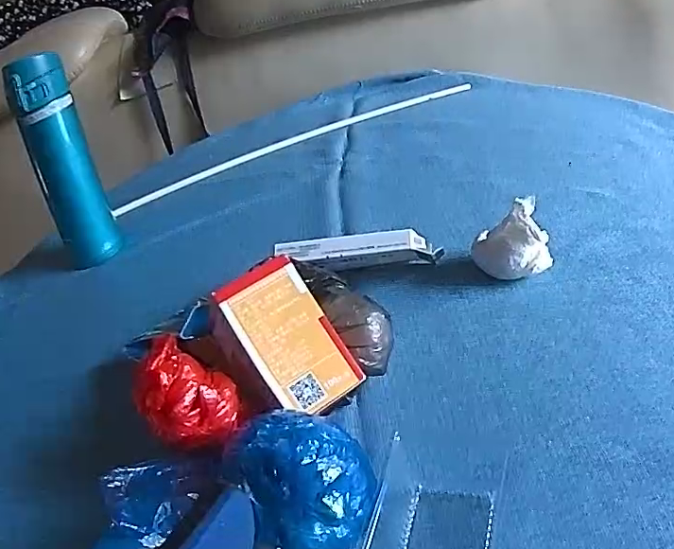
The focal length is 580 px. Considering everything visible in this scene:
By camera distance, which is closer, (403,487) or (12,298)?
(403,487)

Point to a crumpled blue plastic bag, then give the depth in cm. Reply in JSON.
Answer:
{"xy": [311, 483], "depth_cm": 22.8}

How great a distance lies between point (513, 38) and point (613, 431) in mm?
691

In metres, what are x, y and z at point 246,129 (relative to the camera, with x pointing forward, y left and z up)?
(0.822, 0.138, 0.207)

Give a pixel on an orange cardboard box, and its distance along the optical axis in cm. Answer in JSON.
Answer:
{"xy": [287, 345], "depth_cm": 29.5}

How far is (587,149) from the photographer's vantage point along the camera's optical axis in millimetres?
556

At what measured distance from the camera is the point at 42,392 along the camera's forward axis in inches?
16.32

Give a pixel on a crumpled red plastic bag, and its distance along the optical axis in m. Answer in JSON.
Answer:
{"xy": [185, 393], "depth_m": 0.271}

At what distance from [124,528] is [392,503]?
0.130 meters

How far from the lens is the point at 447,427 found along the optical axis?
0.300 m

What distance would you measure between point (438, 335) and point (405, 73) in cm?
59.2

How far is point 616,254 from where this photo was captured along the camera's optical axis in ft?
1.287

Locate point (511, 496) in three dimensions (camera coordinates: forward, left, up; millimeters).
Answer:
(254, -80, -106)

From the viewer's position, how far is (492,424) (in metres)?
0.294

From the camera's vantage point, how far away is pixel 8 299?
56.7cm

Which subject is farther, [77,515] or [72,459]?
[72,459]

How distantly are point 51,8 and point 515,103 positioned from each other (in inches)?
32.54

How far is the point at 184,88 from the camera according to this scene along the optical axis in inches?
34.78

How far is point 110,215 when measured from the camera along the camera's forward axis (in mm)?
582
